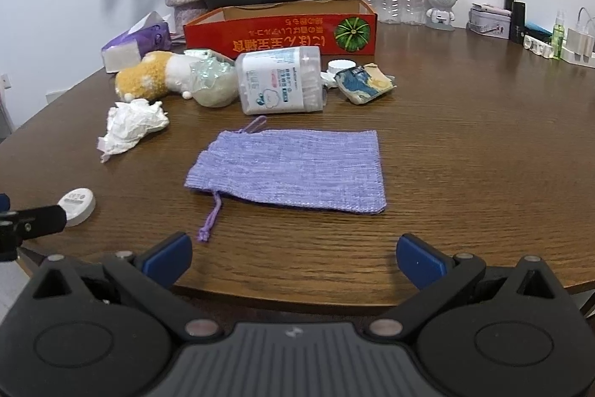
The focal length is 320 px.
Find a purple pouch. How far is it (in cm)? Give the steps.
Position in the image: (294, 169)
Endpoints: (186, 186), (379, 155)
Span in the image = √((379 − 186)² + (186 − 155)²) = 195 px
True span ≈ 15.0 cm
Distance from the camera = focal length × true span ÷ span in the image = 320 × 15.0 ÷ 195 = 24.6 cm
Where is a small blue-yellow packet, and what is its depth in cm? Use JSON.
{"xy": [364, 83], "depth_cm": 34.5}
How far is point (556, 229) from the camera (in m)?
0.166
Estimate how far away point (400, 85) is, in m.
0.380
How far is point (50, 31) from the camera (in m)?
0.937
